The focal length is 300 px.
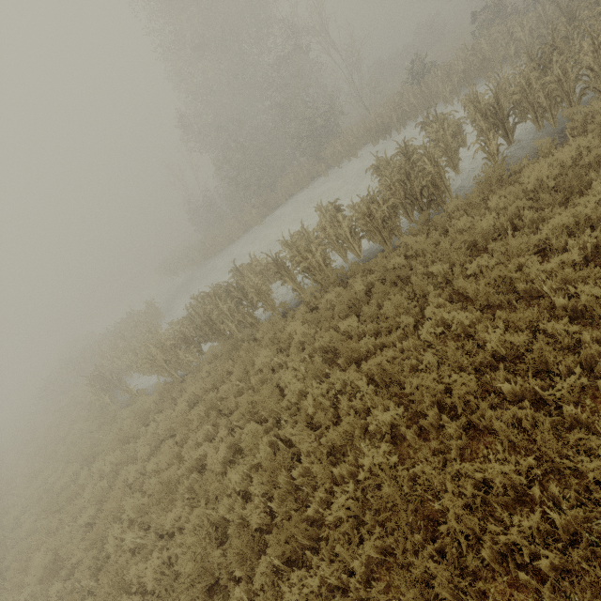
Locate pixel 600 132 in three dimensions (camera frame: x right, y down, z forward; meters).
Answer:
(6.92, -3.87, 6.93)

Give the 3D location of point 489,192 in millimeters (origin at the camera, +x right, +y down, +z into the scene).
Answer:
(4632, -2632, 7355)

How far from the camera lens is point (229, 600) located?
4.70 m

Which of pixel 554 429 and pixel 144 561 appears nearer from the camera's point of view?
pixel 554 429

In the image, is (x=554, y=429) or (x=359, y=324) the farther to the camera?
(x=359, y=324)

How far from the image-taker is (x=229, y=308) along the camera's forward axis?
11945 mm

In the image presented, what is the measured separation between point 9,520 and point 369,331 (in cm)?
1561

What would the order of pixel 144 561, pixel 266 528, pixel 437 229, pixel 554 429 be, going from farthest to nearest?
pixel 437 229 → pixel 144 561 → pixel 266 528 → pixel 554 429

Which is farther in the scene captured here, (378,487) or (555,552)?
(378,487)

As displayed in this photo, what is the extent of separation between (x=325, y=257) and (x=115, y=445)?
973 cm

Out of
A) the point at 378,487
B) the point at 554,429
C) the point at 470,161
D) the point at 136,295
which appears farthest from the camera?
the point at 136,295

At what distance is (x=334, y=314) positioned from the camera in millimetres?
8250

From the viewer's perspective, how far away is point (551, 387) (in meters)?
3.99

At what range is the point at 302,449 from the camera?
214 inches

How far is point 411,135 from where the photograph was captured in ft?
57.3

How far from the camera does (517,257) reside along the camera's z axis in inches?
228

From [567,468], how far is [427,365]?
2160 millimetres

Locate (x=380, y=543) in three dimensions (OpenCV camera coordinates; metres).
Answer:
(1.00, 3.04, 3.76)

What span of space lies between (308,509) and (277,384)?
353 cm

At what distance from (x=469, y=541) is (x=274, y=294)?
34.6 ft

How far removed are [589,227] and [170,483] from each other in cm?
985

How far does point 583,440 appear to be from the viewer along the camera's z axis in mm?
3182

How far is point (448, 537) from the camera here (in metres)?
3.36
